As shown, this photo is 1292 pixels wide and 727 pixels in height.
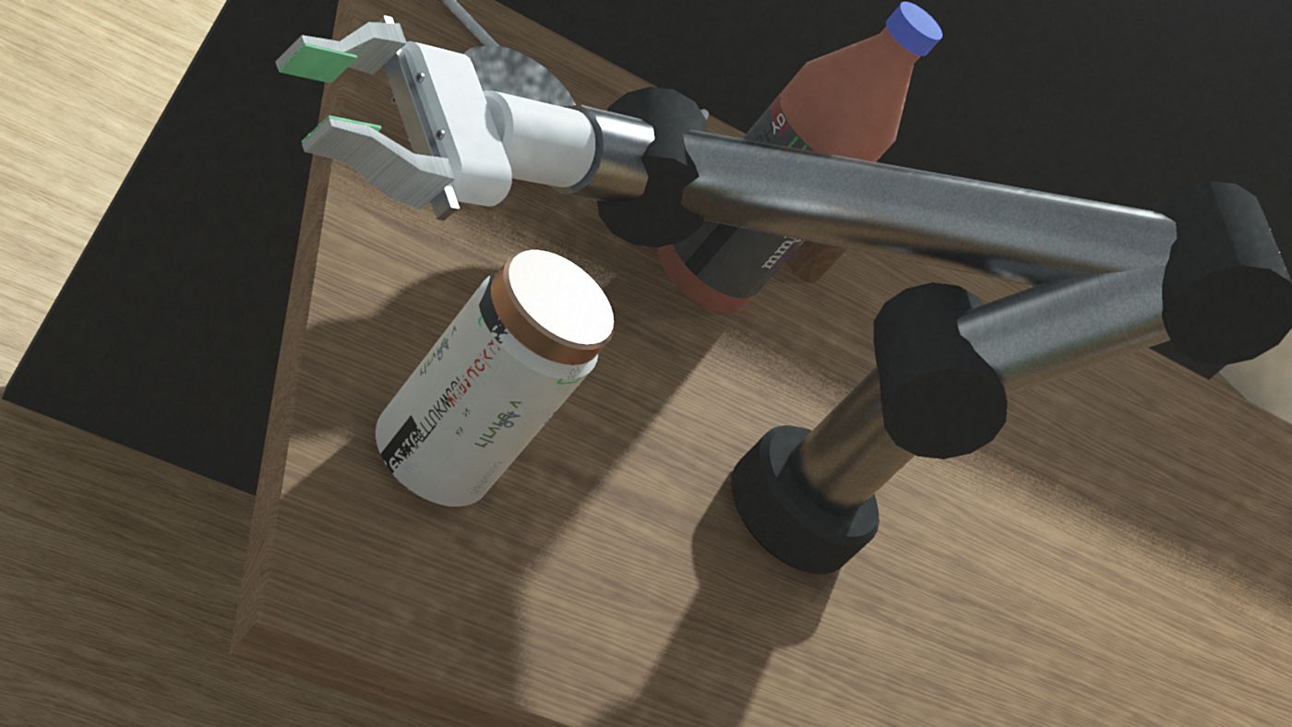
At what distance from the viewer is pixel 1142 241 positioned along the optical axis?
0.898 m

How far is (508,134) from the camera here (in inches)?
36.06

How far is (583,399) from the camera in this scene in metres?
0.988

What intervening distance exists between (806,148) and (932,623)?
283 millimetres

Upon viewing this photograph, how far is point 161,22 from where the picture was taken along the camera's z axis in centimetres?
240.4

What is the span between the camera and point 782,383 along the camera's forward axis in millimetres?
1112

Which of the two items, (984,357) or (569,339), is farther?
(984,357)

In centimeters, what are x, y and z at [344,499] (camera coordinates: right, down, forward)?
(-13.9, 6.3, 83.5)

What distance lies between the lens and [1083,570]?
1.173 meters

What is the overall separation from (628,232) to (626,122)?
0.217ft

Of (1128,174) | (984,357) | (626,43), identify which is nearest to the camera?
(984,357)

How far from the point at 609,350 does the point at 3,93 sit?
4.490 feet

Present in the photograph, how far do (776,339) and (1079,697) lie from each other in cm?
28.4

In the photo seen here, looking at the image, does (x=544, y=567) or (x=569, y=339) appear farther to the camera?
(x=544, y=567)

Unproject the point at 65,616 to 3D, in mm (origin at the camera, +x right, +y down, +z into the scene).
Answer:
(-552, 241, 1719)

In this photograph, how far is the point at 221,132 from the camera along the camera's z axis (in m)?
1.627

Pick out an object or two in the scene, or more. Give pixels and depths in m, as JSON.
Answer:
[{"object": "jar", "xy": [495, 378], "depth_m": 0.808}]

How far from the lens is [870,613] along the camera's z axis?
1011 millimetres
